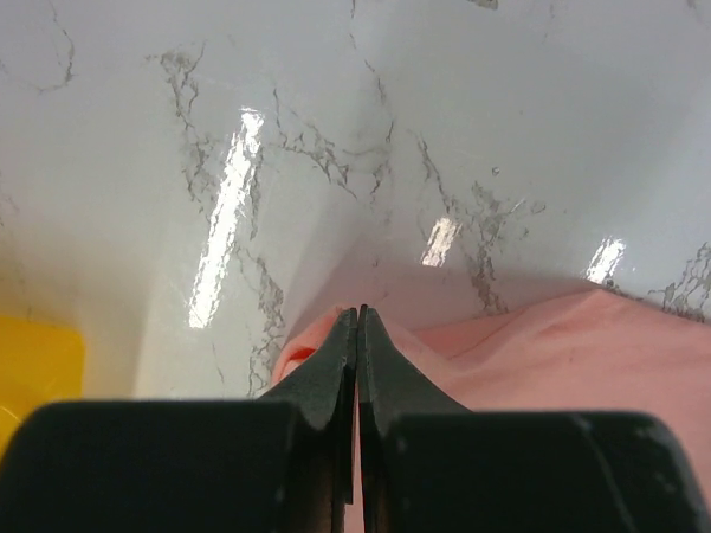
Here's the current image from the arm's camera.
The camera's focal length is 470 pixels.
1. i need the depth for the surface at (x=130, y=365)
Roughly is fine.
Approx. 216 millimeters.
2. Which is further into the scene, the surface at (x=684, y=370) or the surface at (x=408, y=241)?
The surface at (x=684, y=370).
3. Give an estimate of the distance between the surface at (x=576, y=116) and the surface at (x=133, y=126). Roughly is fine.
Approx. 171 millimeters.
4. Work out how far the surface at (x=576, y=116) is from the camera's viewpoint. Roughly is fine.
Approx. 180 millimeters.
